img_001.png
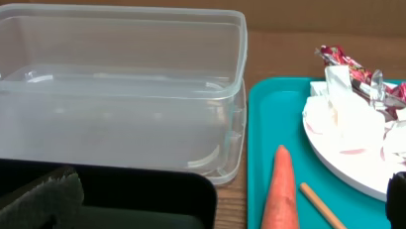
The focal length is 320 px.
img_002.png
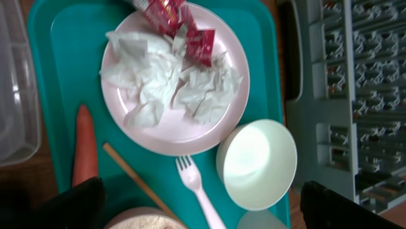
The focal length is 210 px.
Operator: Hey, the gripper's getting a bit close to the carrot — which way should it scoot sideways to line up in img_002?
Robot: left
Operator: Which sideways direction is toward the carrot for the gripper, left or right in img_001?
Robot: right
